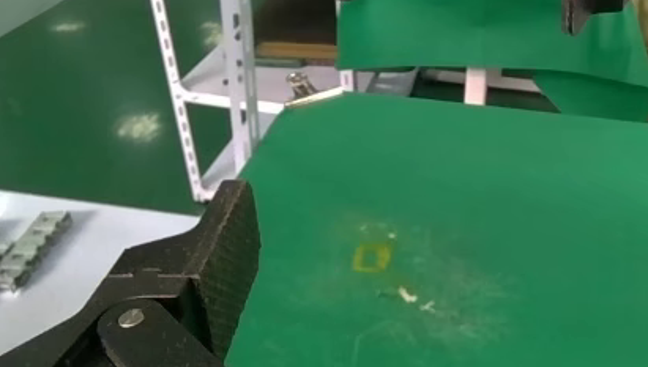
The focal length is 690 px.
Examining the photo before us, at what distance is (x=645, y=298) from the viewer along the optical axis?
0.55 meters

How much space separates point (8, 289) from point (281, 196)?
0.30m

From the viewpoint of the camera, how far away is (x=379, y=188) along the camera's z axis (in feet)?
2.24

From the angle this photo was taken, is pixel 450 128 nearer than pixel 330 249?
No

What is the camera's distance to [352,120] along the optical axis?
0.78 metres

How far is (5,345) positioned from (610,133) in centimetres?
65.6

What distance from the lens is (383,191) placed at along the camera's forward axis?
0.68 m

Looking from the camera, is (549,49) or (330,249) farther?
(549,49)

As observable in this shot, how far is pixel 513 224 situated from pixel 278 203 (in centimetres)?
22.3

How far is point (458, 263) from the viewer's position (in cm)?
59.1

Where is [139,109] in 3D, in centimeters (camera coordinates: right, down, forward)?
(-60.5, -25.1, 239.9)

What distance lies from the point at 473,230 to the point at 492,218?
0.03m

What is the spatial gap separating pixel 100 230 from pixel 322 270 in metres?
0.34

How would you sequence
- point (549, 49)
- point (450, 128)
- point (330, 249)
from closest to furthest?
point (330, 249) < point (450, 128) < point (549, 49)

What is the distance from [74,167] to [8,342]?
1.54m

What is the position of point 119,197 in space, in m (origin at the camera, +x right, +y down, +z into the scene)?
(-0.568, 0.037, 2.042)

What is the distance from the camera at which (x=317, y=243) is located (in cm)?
62.1

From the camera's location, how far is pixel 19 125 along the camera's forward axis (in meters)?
2.35

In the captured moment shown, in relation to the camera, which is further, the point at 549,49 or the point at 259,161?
the point at 549,49

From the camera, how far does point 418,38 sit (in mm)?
1417

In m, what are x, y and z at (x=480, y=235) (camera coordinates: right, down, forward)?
(0.144, 0.048, 0.619)

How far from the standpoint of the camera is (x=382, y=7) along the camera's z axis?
4.586 ft

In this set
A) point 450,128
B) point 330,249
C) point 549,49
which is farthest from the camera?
point 549,49
